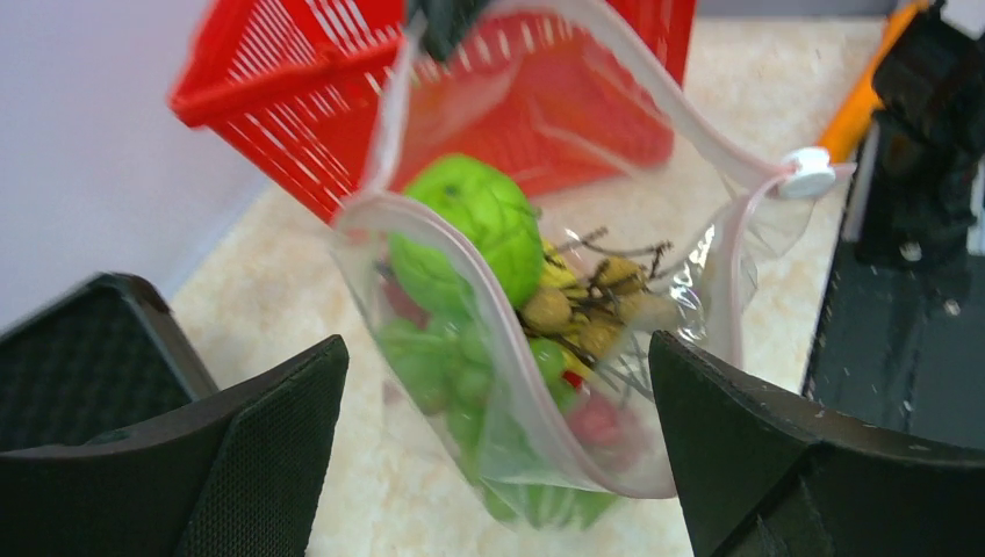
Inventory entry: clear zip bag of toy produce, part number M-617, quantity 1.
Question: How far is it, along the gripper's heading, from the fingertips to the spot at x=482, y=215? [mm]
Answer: 59 mm

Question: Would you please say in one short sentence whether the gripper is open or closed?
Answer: The gripper is open.

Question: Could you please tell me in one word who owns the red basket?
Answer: Unknown

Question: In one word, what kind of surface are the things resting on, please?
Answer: Table

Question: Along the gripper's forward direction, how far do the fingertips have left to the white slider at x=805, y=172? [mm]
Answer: 41 mm

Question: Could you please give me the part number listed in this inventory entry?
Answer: Part number M-617

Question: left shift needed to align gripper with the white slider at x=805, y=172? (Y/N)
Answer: N

